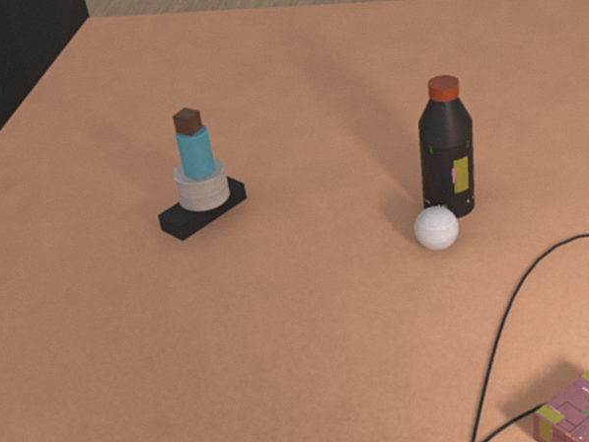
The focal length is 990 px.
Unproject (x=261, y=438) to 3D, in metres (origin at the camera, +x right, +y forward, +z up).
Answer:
(-0.026, 0.805, -0.176)

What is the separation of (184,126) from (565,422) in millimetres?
484

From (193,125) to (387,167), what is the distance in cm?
23.4

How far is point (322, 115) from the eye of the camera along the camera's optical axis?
4.044ft

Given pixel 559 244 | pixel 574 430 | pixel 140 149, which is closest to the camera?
pixel 574 430

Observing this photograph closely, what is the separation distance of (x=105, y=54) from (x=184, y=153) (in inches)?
19.96

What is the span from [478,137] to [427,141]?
0.613ft

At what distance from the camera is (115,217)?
1.103 meters

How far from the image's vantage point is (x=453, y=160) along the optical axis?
3.209 feet

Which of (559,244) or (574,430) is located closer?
(574,430)

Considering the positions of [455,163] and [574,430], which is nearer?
[574,430]

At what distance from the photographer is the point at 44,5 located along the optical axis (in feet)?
8.063

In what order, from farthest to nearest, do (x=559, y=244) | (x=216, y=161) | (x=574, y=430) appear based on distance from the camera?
(x=216, y=161), (x=559, y=244), (x=574, y=430)

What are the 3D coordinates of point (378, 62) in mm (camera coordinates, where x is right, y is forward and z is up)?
(113, 1333, 213)

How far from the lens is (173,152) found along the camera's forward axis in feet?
3.955

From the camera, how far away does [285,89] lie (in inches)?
51.34

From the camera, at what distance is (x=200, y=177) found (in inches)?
40.83

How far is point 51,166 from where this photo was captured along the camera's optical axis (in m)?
1.216

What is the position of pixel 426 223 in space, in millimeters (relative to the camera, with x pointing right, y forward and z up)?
(127, 956, -2)

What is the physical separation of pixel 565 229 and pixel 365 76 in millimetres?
419

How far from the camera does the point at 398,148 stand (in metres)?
1.146

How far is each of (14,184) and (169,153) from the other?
18.8cm
